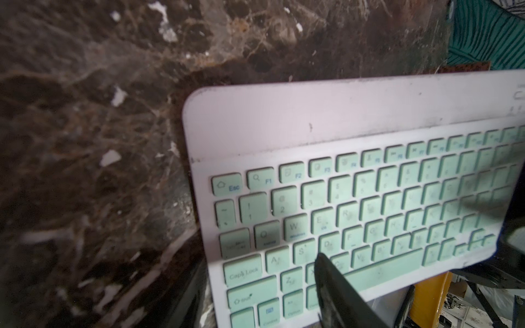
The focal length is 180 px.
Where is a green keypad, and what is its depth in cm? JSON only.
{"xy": [312, 189], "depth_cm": 9.4}
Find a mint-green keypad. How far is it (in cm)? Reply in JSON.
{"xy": [290, 171], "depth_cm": 8.8}
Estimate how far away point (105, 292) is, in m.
0.07
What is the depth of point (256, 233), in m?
0.09
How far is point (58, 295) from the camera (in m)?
0.06
